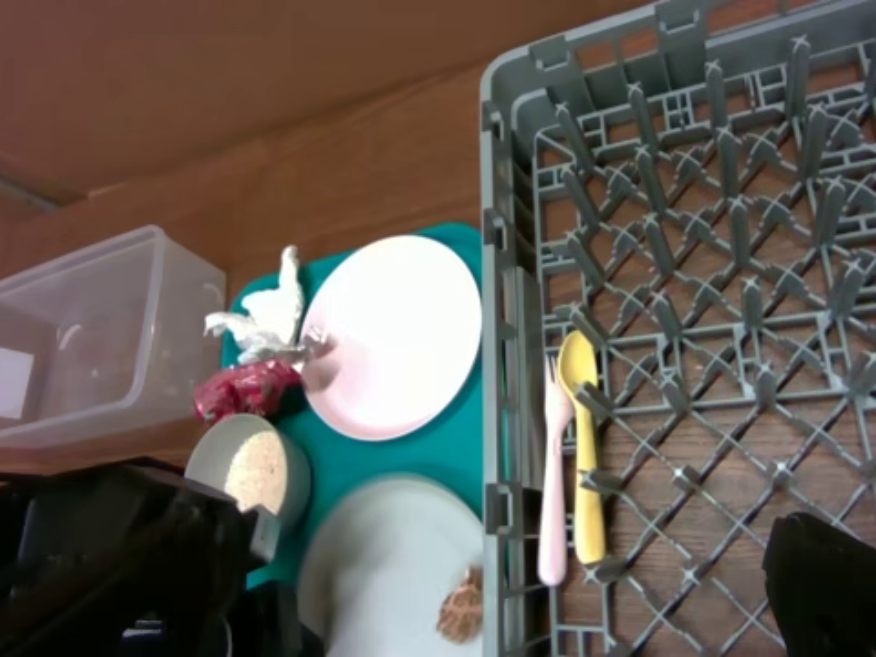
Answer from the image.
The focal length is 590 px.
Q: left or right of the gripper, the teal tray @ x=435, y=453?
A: From what I can see, left.
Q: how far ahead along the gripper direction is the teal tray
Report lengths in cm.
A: About 32.6 cm, forward only.
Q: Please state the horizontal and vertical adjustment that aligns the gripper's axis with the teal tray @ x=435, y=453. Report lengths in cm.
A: Go 4.7 cm to the left and 22.6 cm down.
